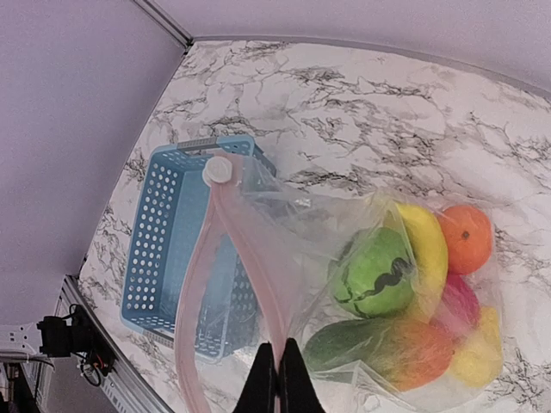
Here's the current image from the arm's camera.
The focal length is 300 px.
> I'd like to know the distance between pixel (246, 15) and pixel (492, 39).
A. 33.5 in
B. 62.1 in
C. 18.0 in
D. 9.7 in
C
> Find the depth of pixel (492, 39).
A. 11.1 in
B. 6.4 in
C. 19.0 in
A
> How far off is pixel (196, 186) from whoever took this picture?
A. 11.2 in
B. 6.2 in
C. 20.2 in
C
